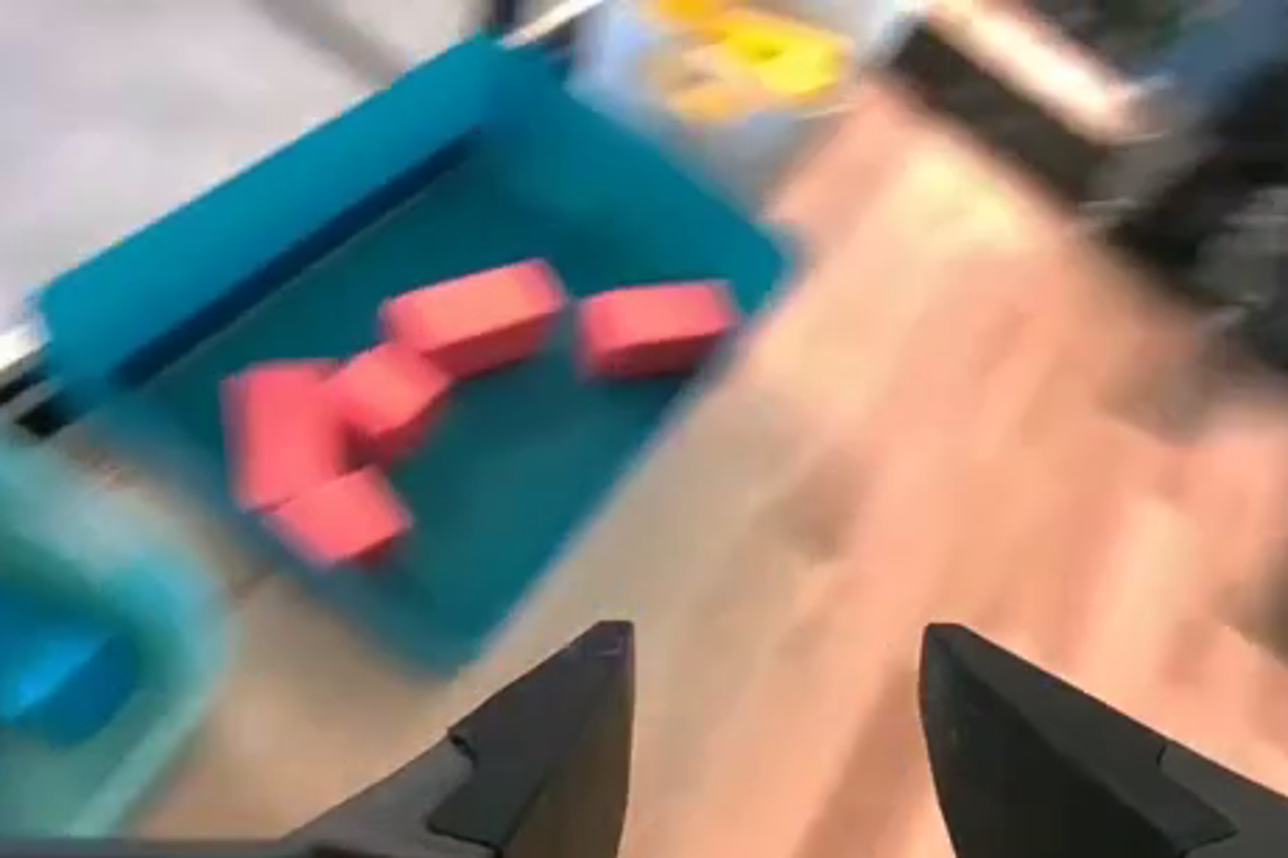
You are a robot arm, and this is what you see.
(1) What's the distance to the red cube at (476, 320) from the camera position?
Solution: The depth is 376 mm.
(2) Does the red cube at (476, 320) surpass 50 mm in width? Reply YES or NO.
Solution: NO.
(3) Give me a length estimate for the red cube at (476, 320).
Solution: Approximately 72 mm.
